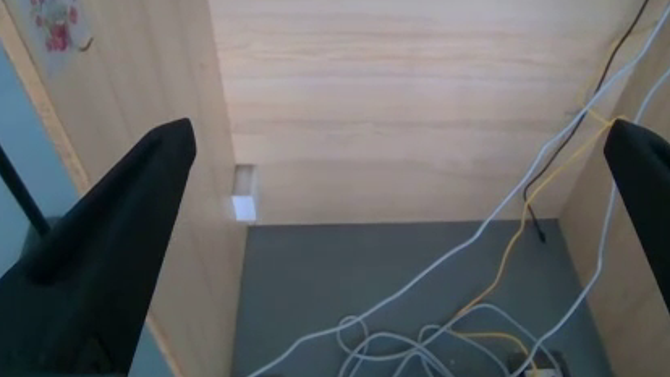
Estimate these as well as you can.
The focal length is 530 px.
Looking at this photo, is pixel (371, 228) farther from the camera than pixel (162, 21)? (yes/no)
Answer: Yes
I need to know: is pixel (322, 28) nearer the camera than pixel (411, 214) is? (yes/no)
Answer: Yes
How far does pixel (549, 165) lie from the point of view of this shot, in inches? Round it. Say it as you would aloud.
Answer: Forty-five inches
In three-dimensional space, how far apart are pixel (162, 21) and pixel (371, 228), in inches? Round it. Say it as you would aloud.
Answer: Thirty inches
Based on this photo, what's the distance between pixel (432, 235) and pixel (322, 28), in inches? Round it. Say it as you would aloud.
Answer: Twenty-two inches
I need the actual distance from pixel (549, 165) to pixel (528, 178), not the on-screen one. I need it in inches. Round it. Say it as you would aloud.
Answer: Two inches
Give me the depth of pixel (432, 235). I need it in inches. Round it. Say it as you would aloud.
Answer: Forty-nine inches
